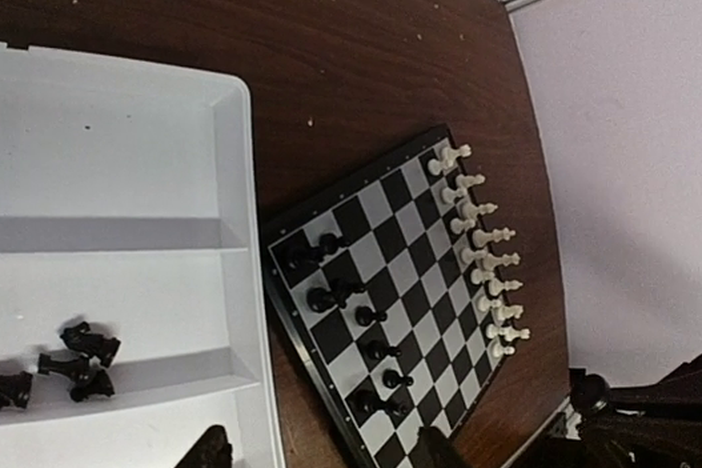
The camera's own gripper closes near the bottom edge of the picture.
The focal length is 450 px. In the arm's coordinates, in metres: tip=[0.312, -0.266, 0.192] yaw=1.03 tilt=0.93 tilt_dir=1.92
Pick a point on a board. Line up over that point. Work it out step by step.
Board: pixel (392, 216)
Spot straight below the gripper: (118, 369)
Gap right in the image ≈ 0.213 m
Gap up in the image ≈ 0.121 m
Image right, in the arm's axes = (cos(yaw), sin(yaw)) = (cos(1.03), sin(1.03)) = (0.515, 0.857)
Image up, in the arm's axes = (-sin(yaw), cos(yaw)) = (-0.857, 0.515)
Move = gap right × image right + gap up × image up = 0.213 × (0.515, 0.857) + 0.121 × (-0.857, 0.515) = (0.006, 0.245) m
New position = tip + move = (0.312, -0.266) + (0.006, 0.245) = (0.318, -0.021) m
Distance to move = √(0.006² + 0.245²) = 0.245 m
Lined up before moving (within 0.02 m)? 0.245 ≥ 0.02, so no
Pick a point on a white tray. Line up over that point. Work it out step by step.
White tray: pixel (63, 186)
Spot straight below the gripper: (118, 369)
Gap right in the image ≈ -0.043 m
Gap up in the image ≈ 0.098 m
Image right, in the arm's axes = (cos(yaw), sin(yaw)) = (cos(1.03), sin(1.03)) = (0.515, 0.857)
Image up, in the arm's axes = (-sin(yaw), cos(yaw)) = (-0.857, 0.515)
Move = gap right × image right + gap up × image up = -0.043 × (0.515, 0.857) + 0.098 × (-0.857, 0.515) = (-0.106, 0.014) m
New position = tip + move = (0.312, -0.266) + (-0.106, 0.014) = (0.206, -0.252) m
Distance to move = √((-0.106)² + 0.014²) = 0.107 m
Lined up before moving (within 0.02 m)? 0.107 ≥ 0.02, so no
